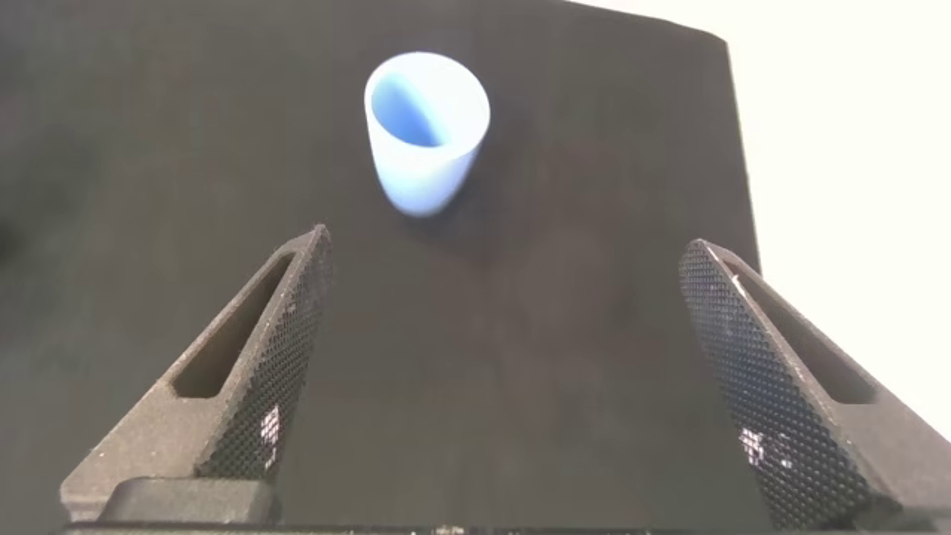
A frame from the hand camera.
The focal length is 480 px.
Let me know whether the cup exceeds 10 cm in width. Reply YES or NO.
NO
Measure longest side of the cup. A rough figure will do.
Approx. 11 cm
